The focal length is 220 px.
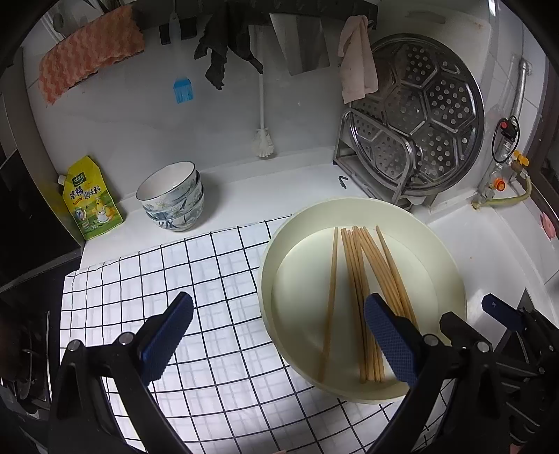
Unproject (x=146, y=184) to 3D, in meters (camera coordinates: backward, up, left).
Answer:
(-0.332, 0.091, 0.244)

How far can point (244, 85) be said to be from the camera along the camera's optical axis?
323mm

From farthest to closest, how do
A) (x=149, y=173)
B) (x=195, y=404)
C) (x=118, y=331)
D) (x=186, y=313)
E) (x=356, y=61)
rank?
(x=149, y=173) > (x=356, y=61) > (x=118, y=331) > (x=195, y=404) > (x=186, y=313)

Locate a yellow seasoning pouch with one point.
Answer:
[89,199]

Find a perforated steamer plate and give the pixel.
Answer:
(416,115)

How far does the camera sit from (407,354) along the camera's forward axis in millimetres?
62

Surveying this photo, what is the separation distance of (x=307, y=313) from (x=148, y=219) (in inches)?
14.69

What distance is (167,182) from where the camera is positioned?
35.9 centimetres

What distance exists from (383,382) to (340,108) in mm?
528

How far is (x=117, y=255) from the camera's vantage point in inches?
13.34

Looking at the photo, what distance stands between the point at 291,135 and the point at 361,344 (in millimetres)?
427

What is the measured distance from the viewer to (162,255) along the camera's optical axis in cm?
32.3

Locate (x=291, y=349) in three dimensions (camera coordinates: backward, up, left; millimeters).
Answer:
(-230, -138, -15)

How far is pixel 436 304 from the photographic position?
10.02 inches

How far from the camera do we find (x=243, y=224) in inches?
14.07

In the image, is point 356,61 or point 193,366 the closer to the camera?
point 193,366

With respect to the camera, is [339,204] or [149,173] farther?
[149,173]

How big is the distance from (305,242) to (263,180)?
0.211m

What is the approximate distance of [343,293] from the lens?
0.278 m
